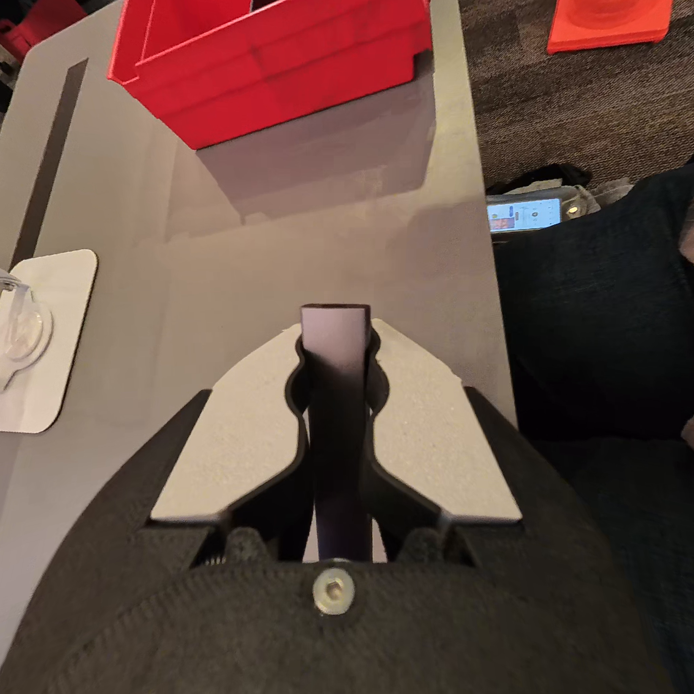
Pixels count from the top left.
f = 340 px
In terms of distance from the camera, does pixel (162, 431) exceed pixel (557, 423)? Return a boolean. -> False
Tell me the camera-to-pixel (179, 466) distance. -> 70 mm
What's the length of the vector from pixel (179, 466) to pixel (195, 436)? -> 8 mm
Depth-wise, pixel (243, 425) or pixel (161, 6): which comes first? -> Pixel (243, 425)
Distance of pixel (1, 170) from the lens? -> 552 mm
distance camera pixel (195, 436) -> 77 mm
